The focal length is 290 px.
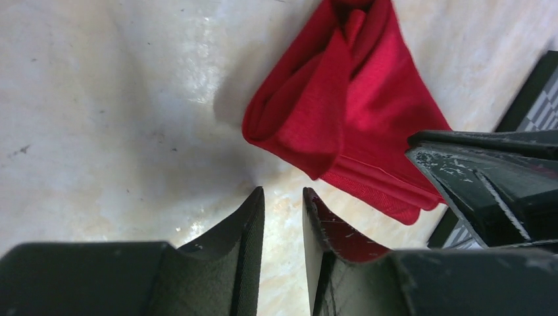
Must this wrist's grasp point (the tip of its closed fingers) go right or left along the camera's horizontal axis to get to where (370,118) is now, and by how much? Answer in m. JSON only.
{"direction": "right", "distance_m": 0.052}

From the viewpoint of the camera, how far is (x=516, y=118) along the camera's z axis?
360mm

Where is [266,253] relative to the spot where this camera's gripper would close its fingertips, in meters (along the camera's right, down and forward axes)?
(-0.011, 0.043, 0.034)

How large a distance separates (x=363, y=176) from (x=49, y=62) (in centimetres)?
16.4

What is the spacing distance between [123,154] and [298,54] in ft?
0.26

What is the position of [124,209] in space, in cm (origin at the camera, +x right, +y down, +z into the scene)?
(-6.2, 2.0, 11.0)

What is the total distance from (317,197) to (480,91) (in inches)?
9.84

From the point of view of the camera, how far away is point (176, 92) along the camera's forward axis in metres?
0.10

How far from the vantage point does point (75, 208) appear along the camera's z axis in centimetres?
9.8

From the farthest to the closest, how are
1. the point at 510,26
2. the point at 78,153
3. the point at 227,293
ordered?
the point at 510,26, the point at 78,153, the point at 227,293

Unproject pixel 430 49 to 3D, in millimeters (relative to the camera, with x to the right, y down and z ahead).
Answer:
(99, -73, 190)

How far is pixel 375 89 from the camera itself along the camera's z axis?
15.8 centimetres

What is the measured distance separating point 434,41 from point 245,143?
5.89 inches

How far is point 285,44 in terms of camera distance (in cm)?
12.0

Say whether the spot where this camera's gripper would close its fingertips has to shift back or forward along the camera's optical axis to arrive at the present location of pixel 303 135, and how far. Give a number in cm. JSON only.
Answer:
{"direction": "back", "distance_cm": 3.2}

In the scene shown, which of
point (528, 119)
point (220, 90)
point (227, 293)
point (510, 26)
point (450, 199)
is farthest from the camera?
point (528, 119)

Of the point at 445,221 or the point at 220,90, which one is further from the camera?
the point at 445,221

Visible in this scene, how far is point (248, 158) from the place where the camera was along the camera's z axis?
13.7 cm

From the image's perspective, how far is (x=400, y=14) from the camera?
15.5cm

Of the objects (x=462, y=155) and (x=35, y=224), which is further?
(x=462, y=155)

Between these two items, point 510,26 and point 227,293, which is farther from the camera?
point 510,26

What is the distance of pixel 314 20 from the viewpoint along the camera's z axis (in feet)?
0.40

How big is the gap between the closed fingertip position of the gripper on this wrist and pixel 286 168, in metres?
0.02

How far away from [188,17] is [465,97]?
0.871ft

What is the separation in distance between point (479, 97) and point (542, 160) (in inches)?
7.03

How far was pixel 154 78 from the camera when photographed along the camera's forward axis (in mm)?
95

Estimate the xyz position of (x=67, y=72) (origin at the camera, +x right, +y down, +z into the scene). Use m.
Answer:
(-0.062, -0.024, 0.080)
